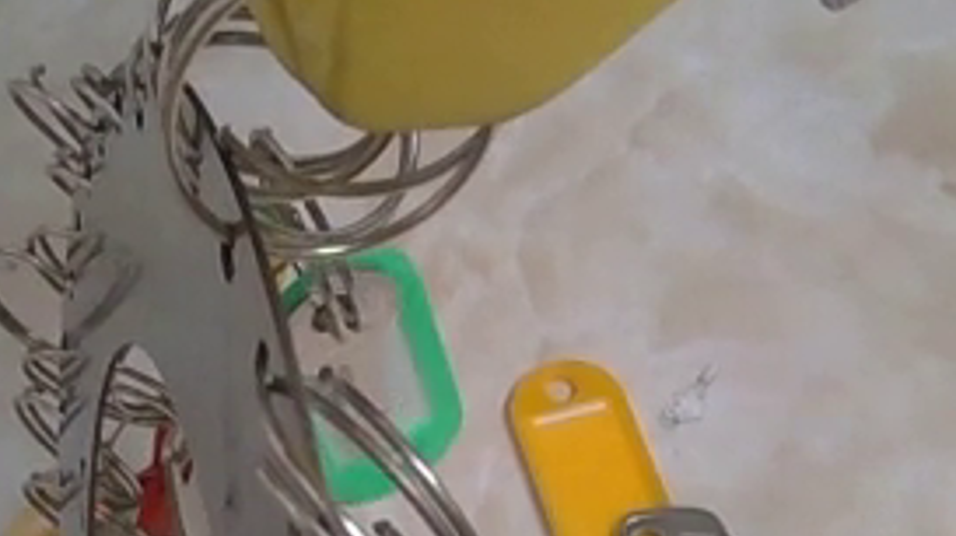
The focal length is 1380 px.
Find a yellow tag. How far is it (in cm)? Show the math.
Position in the image: (579, 436)
Opposite edges: (536, 490), (646, 446)
Size in the image = √((646 − 536)² + (490 − 446)²) = 118 px
Physical size ≈ 2.2 cm
Depth = focal length × physical size ÷ size in the image = 1380 × 2.2 ÷ 118 = 25.7 cm
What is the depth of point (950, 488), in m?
0.25
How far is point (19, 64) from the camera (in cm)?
33.2
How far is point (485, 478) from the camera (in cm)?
25.9
